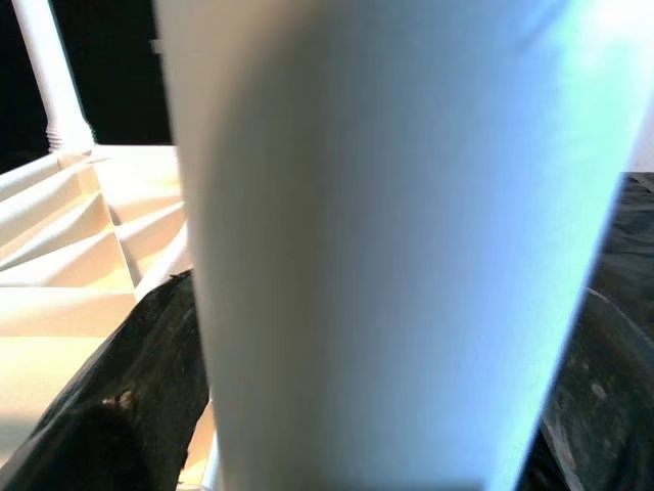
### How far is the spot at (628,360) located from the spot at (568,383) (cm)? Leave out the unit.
1.1

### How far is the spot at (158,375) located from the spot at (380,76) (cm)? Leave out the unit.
5.3

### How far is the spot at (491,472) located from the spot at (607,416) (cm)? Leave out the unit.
1.9

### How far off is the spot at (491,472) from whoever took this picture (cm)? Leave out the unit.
6.2

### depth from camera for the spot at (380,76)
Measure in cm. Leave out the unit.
4.6

